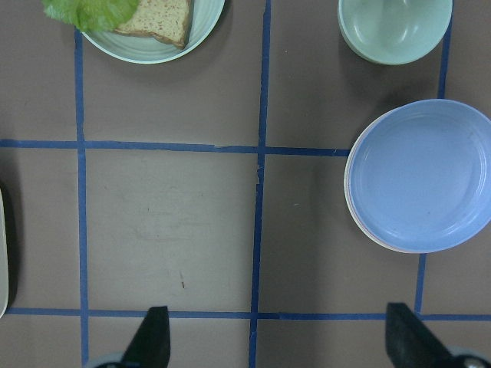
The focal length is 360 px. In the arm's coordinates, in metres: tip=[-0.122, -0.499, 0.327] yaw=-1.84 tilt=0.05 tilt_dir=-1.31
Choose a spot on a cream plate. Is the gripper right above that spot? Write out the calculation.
Cream plate: at (140, 50)
Spot straight below the gripper: (247, 206)
Gap right in the image ≈ -0.131 m
Gap up in the image ≈ 0.209 m
Image right, in the arm's axes = (cos(yaw), sin(yaw)) = (cos(-1.84), sin(-1.84)) = (-0.266, -0.964)
Image up, in the arm's axes = (-sin(yaw), cos(yaw)) = (0.964, -0.266)
Move = gap right * image right + gap up * image up = -0.131 * (-0.266, -0.964) + 0.209 * (0.964, -0.266) = (0.236, 0.071) m
New position = tip + move = (-0.122, -0.499) + (0.236, 0.071) = (0.114, -0.428) m
Length of the move = sqrt(0.236^2 + 0.071^2) = 0.246 m
Lined up (within 0.02 m)? 0.246 >= 0.02, so no
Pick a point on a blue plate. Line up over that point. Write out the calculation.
Blue plate: at (418, 183)
Spot straight below the gripper: (247, 206)
Gap right in the image ≈ 0.239 m
Gap up in the image ≈ 0.026 m
Image right, in the arm's axes = (cos(yaw), sin(yaw)) = (cos(-1.84), sin(-1.84)) = (-0.266, -0.964)
Image up, in the arm's axes = (-sin(yaw), cos(yaw)) = (0.964, -0.266)
Move = gap right * image right + gap up * image up = 0.239 * (-0.266, -0.964) + 0.026 * (0.964, -0.266) = (-0.039, -0.237) m
New position = tip + move = (-0.122, -0.499) + (-0.039, -0.237) = (-0.161, -0.736) m
Length of the move = sqrt((-0.039)^2 + (-0.237)^2) = 0.240 m
Lined up before moving (within 0.02 m)? 0.240 >= 0.02, so no
